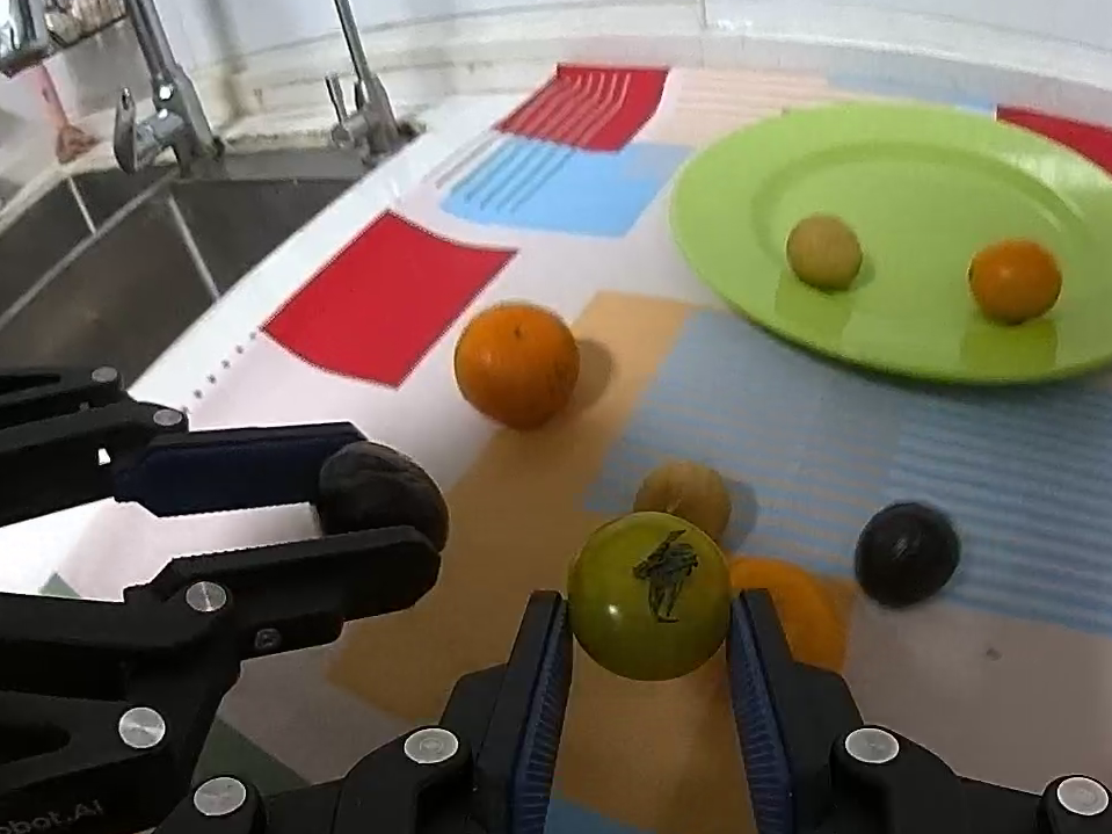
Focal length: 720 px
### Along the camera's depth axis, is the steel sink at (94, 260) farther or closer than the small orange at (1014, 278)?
farther

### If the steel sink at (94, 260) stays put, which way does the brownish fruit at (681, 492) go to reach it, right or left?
left

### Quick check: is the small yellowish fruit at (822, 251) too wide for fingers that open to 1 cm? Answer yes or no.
yes

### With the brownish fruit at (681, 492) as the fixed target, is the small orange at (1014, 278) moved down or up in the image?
down

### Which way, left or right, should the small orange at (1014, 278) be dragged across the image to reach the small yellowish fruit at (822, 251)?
left

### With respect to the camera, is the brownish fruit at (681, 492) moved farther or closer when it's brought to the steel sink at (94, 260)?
farther

